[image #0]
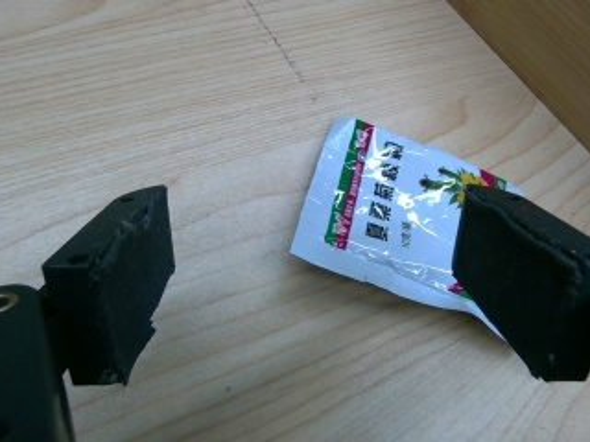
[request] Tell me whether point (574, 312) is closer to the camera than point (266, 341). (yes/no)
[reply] Yes
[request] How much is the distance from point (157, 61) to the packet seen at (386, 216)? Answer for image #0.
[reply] 0.106 meters
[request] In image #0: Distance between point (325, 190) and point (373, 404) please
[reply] 0.066 meters
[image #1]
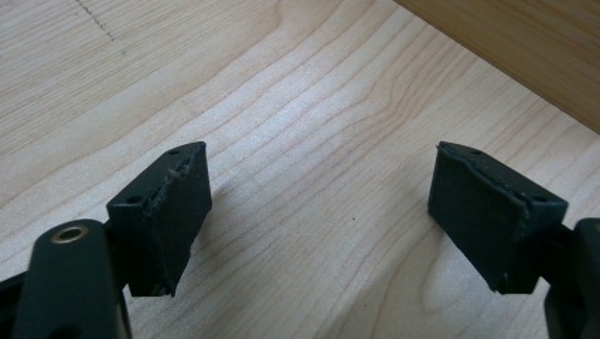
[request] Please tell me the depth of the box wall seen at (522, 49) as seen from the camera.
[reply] 0.116 meters
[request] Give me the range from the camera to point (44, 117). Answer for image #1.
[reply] 0.116 meters
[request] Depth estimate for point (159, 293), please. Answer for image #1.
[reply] 0.068 meters
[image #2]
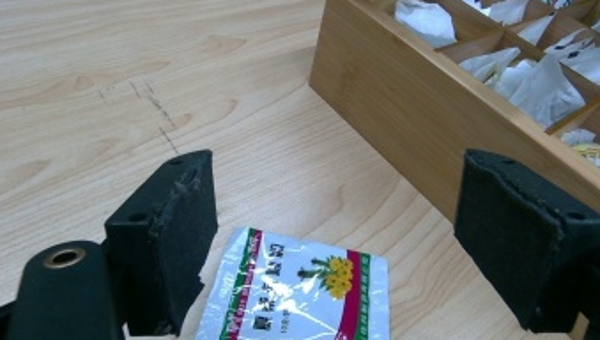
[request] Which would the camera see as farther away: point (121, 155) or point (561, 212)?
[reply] Point (121, 155)
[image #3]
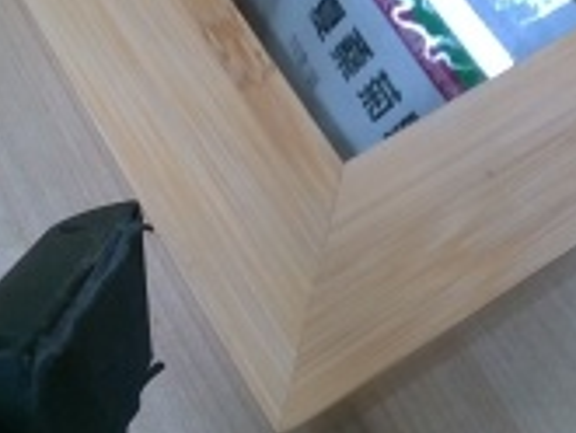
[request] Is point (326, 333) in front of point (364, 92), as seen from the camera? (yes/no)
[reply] Yes
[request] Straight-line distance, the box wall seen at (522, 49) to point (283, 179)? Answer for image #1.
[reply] 0.104 meters
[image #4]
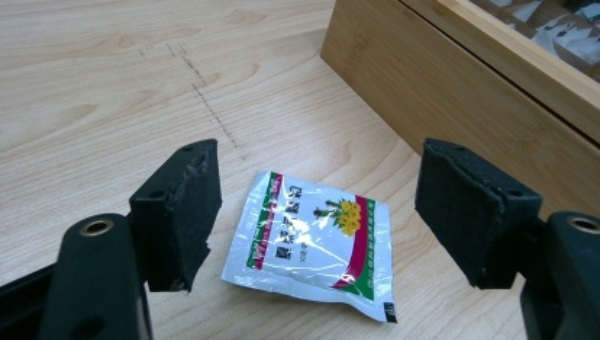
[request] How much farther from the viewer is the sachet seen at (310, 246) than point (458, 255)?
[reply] 0.071 meters
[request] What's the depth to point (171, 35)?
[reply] 0.246 meters
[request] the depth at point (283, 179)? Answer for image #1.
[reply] 0.107 meters
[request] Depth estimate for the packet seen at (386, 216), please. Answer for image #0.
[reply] 0.132 meters
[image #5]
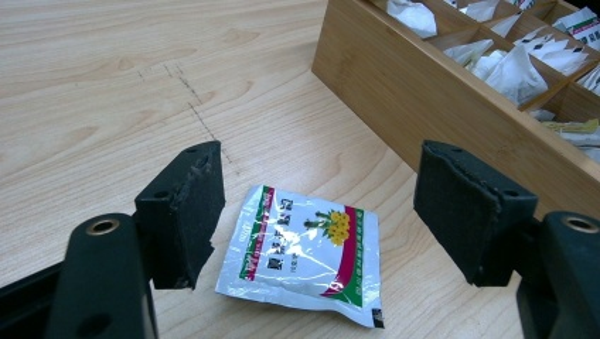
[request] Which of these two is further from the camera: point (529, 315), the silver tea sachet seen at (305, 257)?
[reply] The silver tea sachet seen at (305, 257)
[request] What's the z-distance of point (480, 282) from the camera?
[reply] 0.078 meters
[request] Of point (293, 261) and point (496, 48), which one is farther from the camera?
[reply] Point (496, 48)
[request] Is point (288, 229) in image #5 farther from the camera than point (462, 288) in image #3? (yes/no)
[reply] Yes
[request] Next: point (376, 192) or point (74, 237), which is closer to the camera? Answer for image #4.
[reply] Point (74, 237)
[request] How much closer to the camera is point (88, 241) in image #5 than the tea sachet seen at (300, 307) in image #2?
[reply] 0.103 meters
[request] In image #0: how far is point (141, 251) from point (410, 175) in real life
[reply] 0.097 meters
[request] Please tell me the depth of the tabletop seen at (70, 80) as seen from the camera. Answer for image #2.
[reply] 0.255 meters
